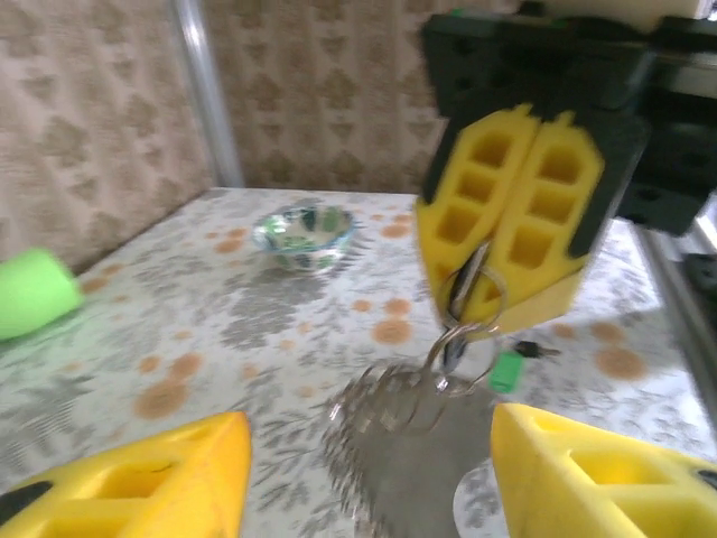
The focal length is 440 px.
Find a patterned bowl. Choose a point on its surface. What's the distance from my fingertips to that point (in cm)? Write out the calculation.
Where the fingertips would meet: pixel (370, 429), depth ≈ 9.4 cm
Patterned bowl: pixel (307, 238), depth ≈ 58.0 cm
Ahead = object depth − fingertip depth = 58.0 − 9.4 = 48.6 cm
Right of the fingertips ≈ -7.4 cm
Down from the fingertips ≈ -7.6 cm
Distance = √(ahead² + right² + down²) = √(48.6² + (-7.4)² + (-7.6)²) = 49.7 cm
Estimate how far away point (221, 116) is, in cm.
81.6
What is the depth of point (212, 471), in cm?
7.4
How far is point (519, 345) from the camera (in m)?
0.396
